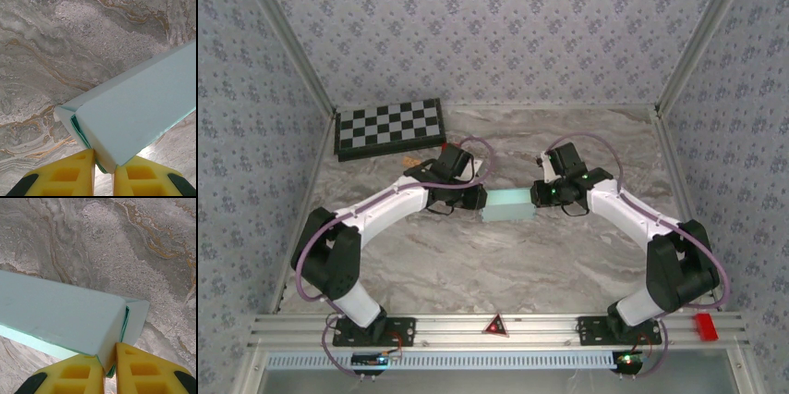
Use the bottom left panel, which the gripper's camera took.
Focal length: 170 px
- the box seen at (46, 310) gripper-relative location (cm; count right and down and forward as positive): (-3.6, -1.9, +1.4)
